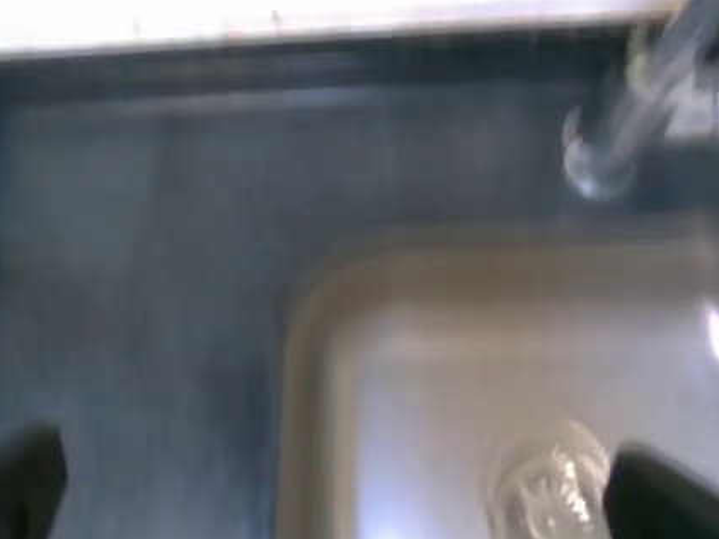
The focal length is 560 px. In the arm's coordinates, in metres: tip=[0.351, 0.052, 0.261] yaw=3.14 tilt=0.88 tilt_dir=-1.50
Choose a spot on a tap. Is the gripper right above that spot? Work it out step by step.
Tap: at (680, 99)
Spot straight below the gripper: (372, 483)
Offset right in the picture ≈ 0.190 m
Offset up in the picture ≈ 0.222 m
Picture right, in the arm's axes = (cos(yaw), sin(yaw)) = (cos(3.14), sin(3.14)) = (-1.000, 0.002)
Picture up, in the arm's axes = (-sin(yaw), cos(yaw)) = (-0.002, -1.000)
Move = offset right × picture right + offset up × picture up = 0.190 × (-1.000, 0.002) + 0.222 × (-0.002, -1.000) = (-0.190, -0.222) m
Goal = tip + move = (0.351, 0.052) + (-0.190, -0.222) = (0.161, -0.170) m
Distance to move = √((-0.190)² + (-0.222)²) = 0.292 m
Lined up (within 0.02 m)? 0.292 ≥ 0.02, so no
